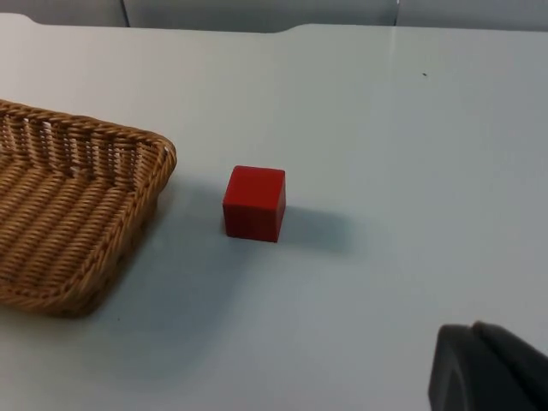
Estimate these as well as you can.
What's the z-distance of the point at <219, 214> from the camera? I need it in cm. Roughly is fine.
The point at <219, 214> sits about 52cm away.
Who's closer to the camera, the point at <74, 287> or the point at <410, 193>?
It's the point at <74, 287>.
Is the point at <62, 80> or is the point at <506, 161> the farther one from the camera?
That's the point at <62, 80>.
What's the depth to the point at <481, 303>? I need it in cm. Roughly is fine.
The point at <481, 303> sits about 45cm away.
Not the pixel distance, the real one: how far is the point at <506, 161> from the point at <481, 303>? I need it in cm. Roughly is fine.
Estimated: 19cm.
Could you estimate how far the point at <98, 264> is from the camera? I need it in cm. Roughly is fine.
About 42cm from the camera.
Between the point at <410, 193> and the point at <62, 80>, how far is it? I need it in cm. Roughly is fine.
That's roughly 45cm.
